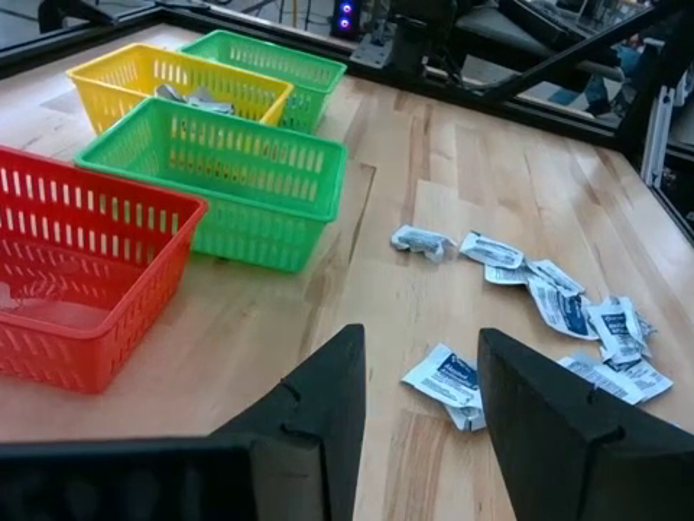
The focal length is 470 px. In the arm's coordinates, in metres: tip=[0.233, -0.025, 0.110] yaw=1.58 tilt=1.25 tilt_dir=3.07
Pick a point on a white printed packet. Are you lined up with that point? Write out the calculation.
White printed packet: pixel (490, 252)
Going straight down, the gripper lands: below the image
Error right in the image ≈ 0.117 m
Error up in the image ≈ 0.251 m
Image right, in the arm's axes = (cos(yaw), sin(yaw)) = (cos(1.58), sin(1.58)) = (-0.009, 1.000)
Image up, in the arm's axes = (-sin(yaw), cos(yaw)) = (-1.000, -0.009)
Move = error right * image right + error up * image up = 0.117 * (-0.009, 1.000) + 0.251 * (-1.000, -0.009) = (-0.252, 0.115) m
Target = tip + move = (0.233, -0.025) + (-0.252, 0.115) = (-0.019, 0.090) m
Length of the move = sqrt((-0.252)^2 + 0.115^2) = 0.277 m
Lined up (within 0.02 m)? 0.277 >= 0.02, so no
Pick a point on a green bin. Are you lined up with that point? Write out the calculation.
Green bin: pixel (266, 171)
Going straight down, the gripper lands: below the image
Error right in the image ≈ -0.081 m
Error up in the image ≈ 0.276 m
Image right, in the arm's axes = (cos(yaw), sin(yaw)) = (cos(1.58), sin(1.58)) = (-0.009, 1.000)
Image up, in the arm's axes = (-sin(yaw), cos(yaw)) = (-1.000, -0.009)
Move = error right * image right + error up * image up = -0.081 * (-0.009, 1.000) + 0.276 * (-1.000, -0.009) = (-0.275, -0.083) m
Target = tip + move = (0.233, -0.025) + (-0.275, -0.083) = (-0.042, -0.108) m
Length of the move = sqrt((-0.275)^2 + (-0.083)^2) = 0.287 m
Lined up (within 0.02 m)? 0.287 >= 0.02, so no
